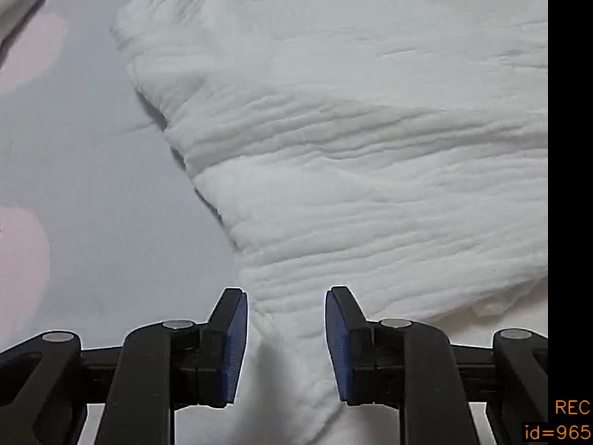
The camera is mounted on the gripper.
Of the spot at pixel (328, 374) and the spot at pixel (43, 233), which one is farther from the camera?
The spot at pixel (43, 233).

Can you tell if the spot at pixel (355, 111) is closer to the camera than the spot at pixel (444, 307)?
No.

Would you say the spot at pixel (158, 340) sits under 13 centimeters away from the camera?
Yes.

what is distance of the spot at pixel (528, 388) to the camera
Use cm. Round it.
7 centimeters.

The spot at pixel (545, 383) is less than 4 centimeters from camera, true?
No.

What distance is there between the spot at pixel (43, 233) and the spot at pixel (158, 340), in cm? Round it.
17 centimeters.

